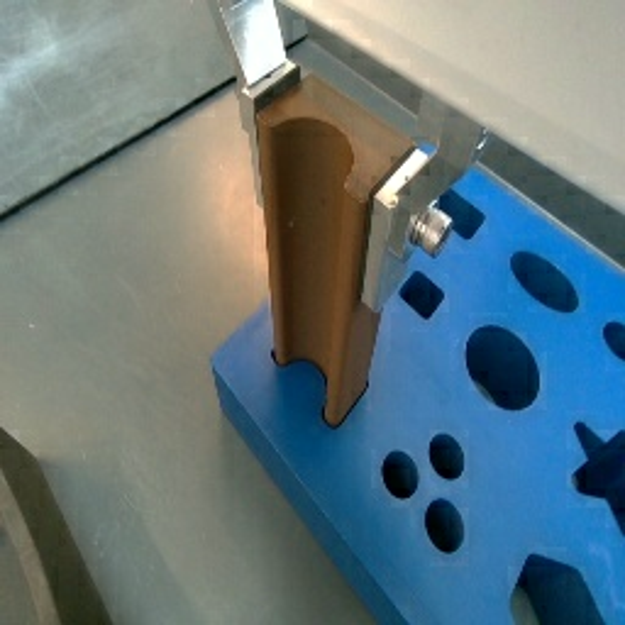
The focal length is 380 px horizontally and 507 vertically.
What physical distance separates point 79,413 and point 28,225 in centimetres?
15.2

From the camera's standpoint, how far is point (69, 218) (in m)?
0.320

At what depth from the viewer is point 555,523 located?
0.591 feet

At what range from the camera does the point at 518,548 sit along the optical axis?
175mm

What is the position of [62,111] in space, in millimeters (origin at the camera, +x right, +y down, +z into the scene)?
(-220, -136, 341)

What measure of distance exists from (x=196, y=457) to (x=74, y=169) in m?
0.243

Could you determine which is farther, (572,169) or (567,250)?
(567,250)

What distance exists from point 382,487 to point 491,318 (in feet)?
0.360

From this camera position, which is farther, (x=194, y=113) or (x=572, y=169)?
(x=194, y=113)

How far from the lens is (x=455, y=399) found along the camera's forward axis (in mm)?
207

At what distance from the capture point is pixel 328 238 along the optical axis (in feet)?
0.457

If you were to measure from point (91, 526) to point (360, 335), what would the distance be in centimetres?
17.9

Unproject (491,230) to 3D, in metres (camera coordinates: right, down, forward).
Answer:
(0.131, -0.043, 0.267)

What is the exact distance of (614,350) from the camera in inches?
9.69

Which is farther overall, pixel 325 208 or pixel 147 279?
pixel 147 279

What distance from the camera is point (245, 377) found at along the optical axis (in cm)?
20.7

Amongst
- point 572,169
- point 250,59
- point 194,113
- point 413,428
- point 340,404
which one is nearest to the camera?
point 572,169

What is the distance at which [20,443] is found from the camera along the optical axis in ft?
0.768

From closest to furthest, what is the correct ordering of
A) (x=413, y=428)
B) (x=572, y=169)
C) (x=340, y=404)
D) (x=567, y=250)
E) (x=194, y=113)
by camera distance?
(x=572, y=169), (x=340, y=404), (x=413, y=428), (x=567, y=250), (x=194, y=113)

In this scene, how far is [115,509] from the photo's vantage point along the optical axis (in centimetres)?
22.0

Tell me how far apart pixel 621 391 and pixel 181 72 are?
1.373 ft

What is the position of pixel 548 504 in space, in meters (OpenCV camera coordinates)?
(0.118, 0.070, 0.184)

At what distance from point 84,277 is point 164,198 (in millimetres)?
84
